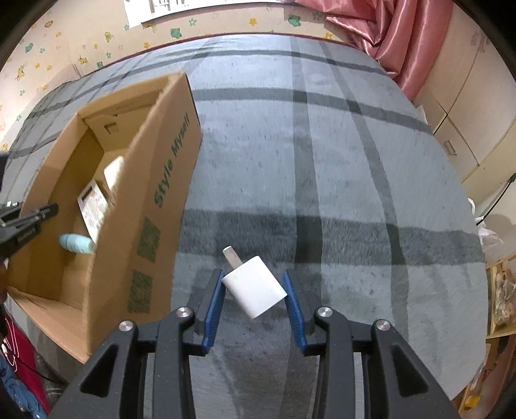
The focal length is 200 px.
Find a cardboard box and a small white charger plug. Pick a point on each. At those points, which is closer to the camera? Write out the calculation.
Cardboard box: pixel (155, 225), depth ≈ 15.8 cm
Small white charger plug: pixel (254, 289), depth ≈ 10.0 cm
Compare the depths: 10.0 < 15.8
Answer: small white charger plug
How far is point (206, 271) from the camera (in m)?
0.20
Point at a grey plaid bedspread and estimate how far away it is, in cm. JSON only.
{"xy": [322, 167], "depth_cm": 24.7}
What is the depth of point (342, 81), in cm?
37.4
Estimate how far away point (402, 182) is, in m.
0.23
